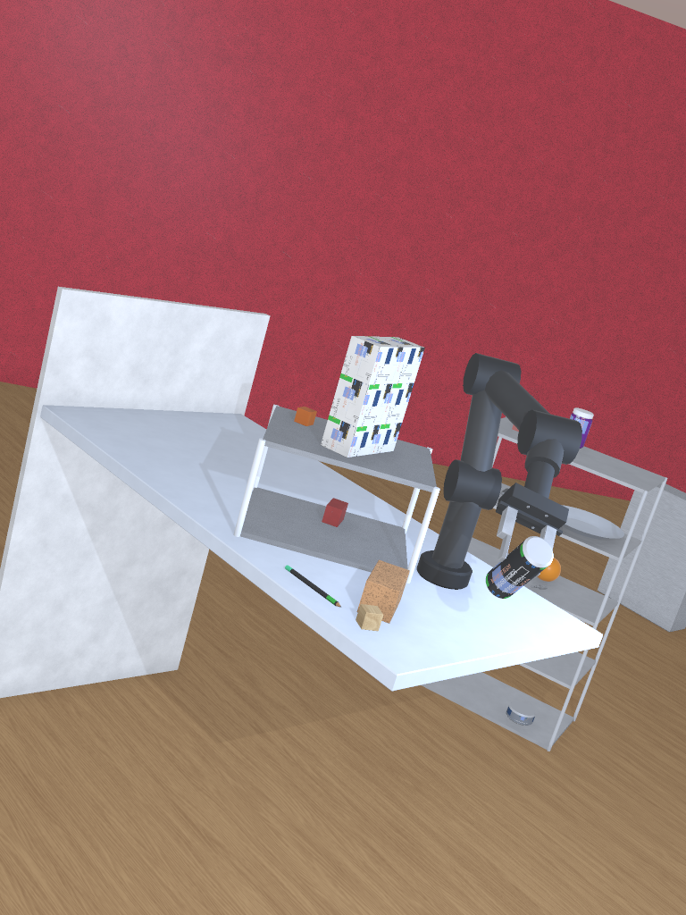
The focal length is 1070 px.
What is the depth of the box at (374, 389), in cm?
196.7
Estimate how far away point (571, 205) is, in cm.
559.7
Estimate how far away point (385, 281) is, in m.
5.469
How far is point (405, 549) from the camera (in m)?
2.118
